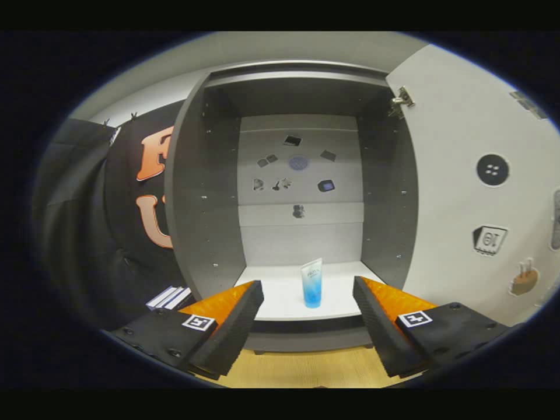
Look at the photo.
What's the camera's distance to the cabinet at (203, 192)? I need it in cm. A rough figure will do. Approximately 34 centimeters.
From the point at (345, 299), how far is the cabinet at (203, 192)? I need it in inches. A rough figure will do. Approximately 16 inches.
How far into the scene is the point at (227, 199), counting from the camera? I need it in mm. Approximately 462 millimeters.
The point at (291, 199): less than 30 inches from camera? Yes.
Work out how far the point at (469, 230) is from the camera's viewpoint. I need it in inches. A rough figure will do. Approximately 5 inches.
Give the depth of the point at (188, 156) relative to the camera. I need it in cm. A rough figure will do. Approximately 28 centimeters.
